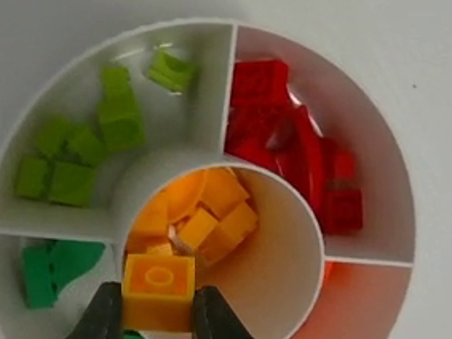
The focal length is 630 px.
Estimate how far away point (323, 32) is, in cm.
29.5
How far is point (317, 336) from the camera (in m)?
0.257
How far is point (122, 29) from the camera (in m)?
0.284
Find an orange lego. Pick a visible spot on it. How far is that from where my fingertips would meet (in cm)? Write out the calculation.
Where the fingertips would meet: pixel (159, 294), depth ≈ 14.9 cm
Orange lego: pixel (157, 287), depth ≈ 13.9 cm
Forward = object depth - fingertip depth = 13.9 - 14.9 = -1.0 cm
Right of the fingertips ≈ 0.0 cm
Down from the fingertips ≈ -0.3 cm
Straight-line distance = sqrt(forward^2 + right^2 + down^2) = sqrt((-1.0)^2 + 0.0^2 + (-0.3)^2) = 1.0 cm
